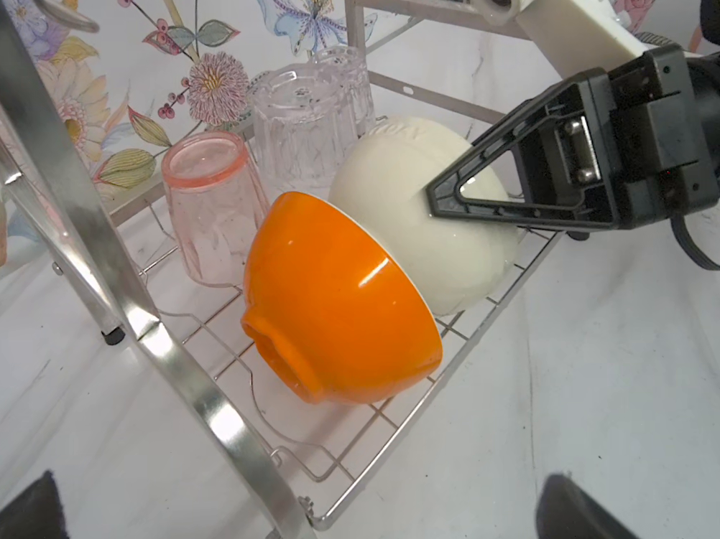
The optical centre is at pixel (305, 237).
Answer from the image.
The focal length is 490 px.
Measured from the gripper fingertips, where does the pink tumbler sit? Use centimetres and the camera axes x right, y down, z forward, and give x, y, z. [-5.4, -6.3, 21.0]
